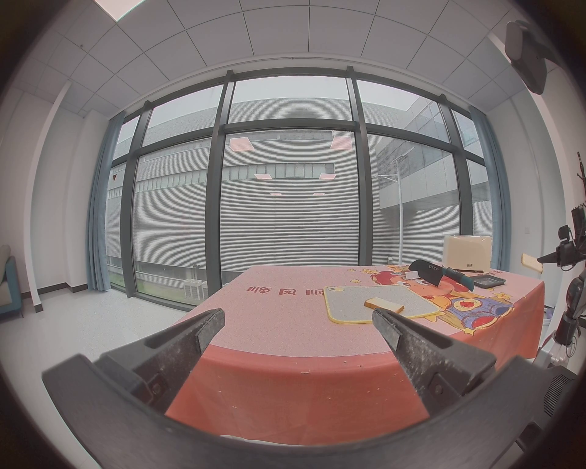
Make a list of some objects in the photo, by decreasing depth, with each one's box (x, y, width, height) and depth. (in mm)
- white cutting board: [324, 285, 116, 39], 348 mm
- wooden block: [364, 297, 40, 17], 323 mm

